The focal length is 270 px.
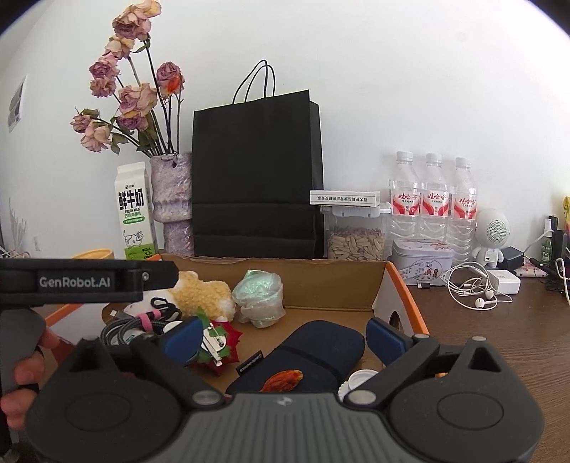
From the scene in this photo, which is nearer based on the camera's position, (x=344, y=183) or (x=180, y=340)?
(x=180, y=340)

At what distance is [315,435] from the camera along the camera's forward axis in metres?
0.044

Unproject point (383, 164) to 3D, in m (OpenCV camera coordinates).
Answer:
(0.199, -0.190, 0.490)

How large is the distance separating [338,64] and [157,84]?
1.219 ft

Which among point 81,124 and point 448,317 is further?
point 81,124

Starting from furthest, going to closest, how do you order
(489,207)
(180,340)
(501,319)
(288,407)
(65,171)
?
(65,171) > (489,207) > (501,319) > (180,340) > (288,407)

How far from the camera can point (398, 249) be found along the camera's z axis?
1.351 feet

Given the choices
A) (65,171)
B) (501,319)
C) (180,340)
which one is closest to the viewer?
(180,340)

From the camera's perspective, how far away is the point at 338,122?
19.26 inches

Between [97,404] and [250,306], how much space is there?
24.8cm

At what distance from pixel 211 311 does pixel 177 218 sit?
323 mm

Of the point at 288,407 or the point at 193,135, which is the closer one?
the point at 288,407

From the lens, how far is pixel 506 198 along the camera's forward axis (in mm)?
421

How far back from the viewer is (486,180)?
0.428 m

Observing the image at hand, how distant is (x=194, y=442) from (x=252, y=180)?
0.463 meters

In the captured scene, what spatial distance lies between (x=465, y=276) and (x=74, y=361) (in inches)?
20.34

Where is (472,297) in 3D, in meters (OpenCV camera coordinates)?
(0.295, 0.063, 0.340)

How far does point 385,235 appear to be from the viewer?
0.433 metres

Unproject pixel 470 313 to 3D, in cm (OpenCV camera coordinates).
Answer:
(25.9, 7.9, 30.0)

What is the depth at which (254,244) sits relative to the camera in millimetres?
498

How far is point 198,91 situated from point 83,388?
0.690 m

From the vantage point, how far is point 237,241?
19.97 inches

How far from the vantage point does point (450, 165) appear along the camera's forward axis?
0.436 m
